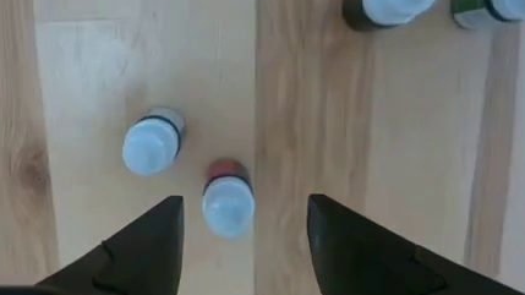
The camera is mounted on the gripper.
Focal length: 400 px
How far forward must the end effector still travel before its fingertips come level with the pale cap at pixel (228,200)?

I'd say 0.018 m.

